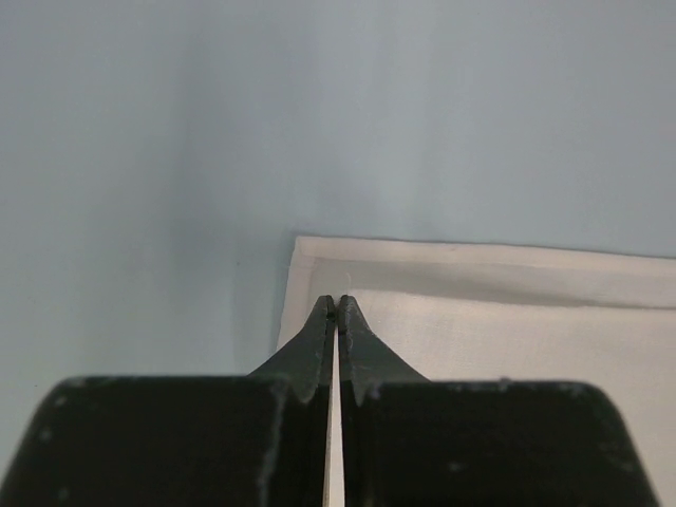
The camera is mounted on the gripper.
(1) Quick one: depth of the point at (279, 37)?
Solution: Close to 17.5 cm.
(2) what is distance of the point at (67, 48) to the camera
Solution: I'd say 16.1 cm.
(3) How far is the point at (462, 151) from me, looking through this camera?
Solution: Approximately 19.5 cm.
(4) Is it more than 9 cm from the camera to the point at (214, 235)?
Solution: Yes
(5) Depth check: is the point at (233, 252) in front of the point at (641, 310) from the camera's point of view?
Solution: Yes
